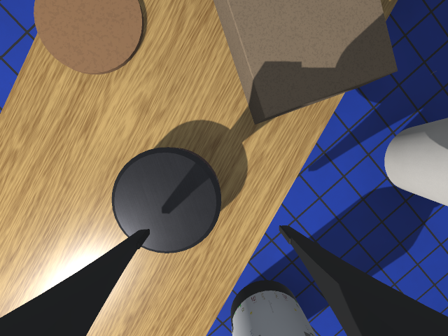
Q1. Give me the fingertip distance to the coaster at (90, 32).
A1. around 19.1 centimeters

Q2. Is the can right of the gripper or left of it?
A2. left

Q3. Is the spot at (278, 182) less than 13 centimeters from where the fingers end?
A3. yes

Q4. Relative to the gripper, where exactly is the spot at (5, 90): left/right, above/below, ahead/behind?
A4. left: 18.0 centimeters, up: 10.6 centimeters and forward: 5.2 centimeters

Q5. From the fingertips, how would one move along the gripper's axes to arrive at the spot at (48, 162)?
A5. left: 14.9 centimeters, up: 4.4 centimeters and forward: 5.0 centimeters

Q6. Relative to the claw's center line in the wrist camera, how far up or down is the can?
A6. up: 1.9 centimeters

